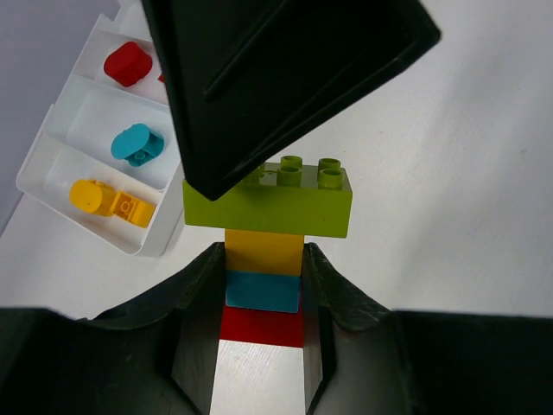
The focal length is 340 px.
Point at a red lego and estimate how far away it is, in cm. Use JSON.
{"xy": [127, 65], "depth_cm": 46.7}
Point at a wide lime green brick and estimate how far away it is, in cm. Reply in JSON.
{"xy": [260, 205], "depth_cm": 12.5}
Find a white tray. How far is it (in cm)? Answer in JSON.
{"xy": [95, 108], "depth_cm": 51.7}
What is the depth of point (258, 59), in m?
0.077
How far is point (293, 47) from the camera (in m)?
0.075
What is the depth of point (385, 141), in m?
0.356
